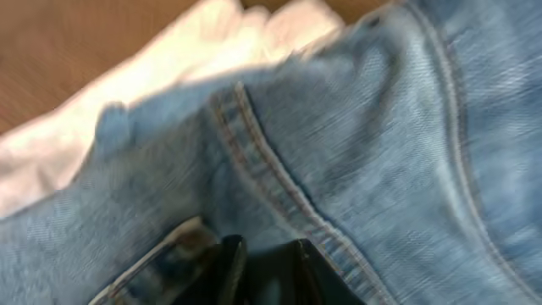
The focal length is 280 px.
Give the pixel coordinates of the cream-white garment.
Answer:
[146, 74]

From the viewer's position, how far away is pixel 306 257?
0.256ft

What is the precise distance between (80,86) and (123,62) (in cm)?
3.7

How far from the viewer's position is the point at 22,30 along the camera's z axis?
0.743 feet

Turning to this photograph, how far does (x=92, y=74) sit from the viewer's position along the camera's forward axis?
0.703ft

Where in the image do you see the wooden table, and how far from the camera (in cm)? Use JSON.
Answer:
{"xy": [68, 51], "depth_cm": 22.2}

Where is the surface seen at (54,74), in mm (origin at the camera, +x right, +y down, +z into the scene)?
(-171, -62, 213)

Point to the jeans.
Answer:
(339, 152)

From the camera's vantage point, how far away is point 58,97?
0.206 m

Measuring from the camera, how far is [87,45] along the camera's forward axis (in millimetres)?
225

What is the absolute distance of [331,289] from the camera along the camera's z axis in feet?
0.199

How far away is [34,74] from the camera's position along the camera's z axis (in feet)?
0.696

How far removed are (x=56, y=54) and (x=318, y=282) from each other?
0.872ft

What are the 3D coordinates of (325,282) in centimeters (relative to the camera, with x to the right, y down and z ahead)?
(1.2, 3.0, 6.4)

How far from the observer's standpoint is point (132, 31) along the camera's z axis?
0.232m
